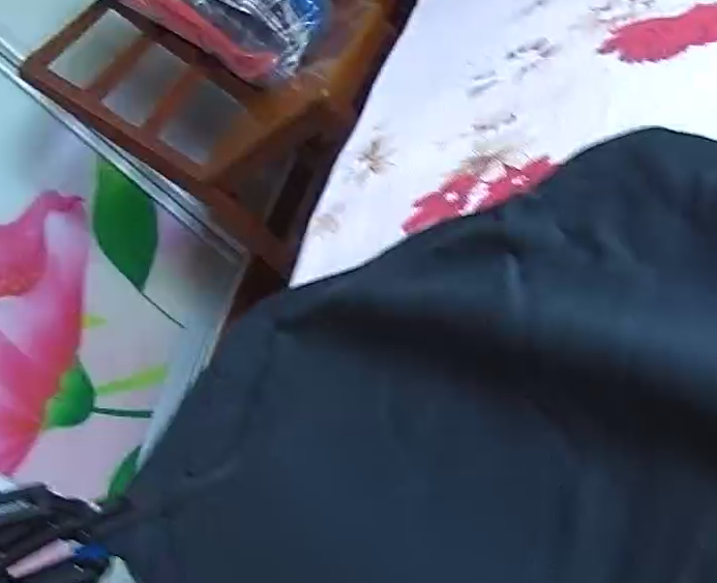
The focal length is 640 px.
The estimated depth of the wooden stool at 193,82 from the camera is 127.2 cm.
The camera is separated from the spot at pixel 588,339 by 22.5 cm.
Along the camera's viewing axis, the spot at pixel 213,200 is 118.4 cm out.
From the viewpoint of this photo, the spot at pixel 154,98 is 124.0 cm away.
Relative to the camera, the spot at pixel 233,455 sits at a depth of 32.3 cm.
